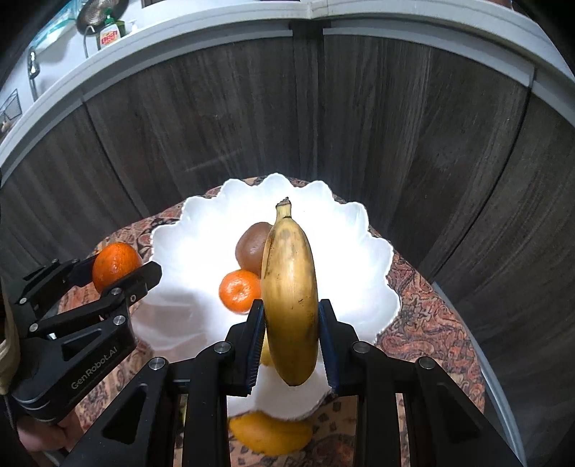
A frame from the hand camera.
From the camera, the surface at [363, 179] is more distant than the orange-yellow fruit @ [271, 433] by 23.3 cm.
The distance between the camera and the yellow banana @ [290, 298] comes out to 10.1 cm.
From the viewpoint of this photo, the bowl @ [345, 252] is 25.4 cm away.
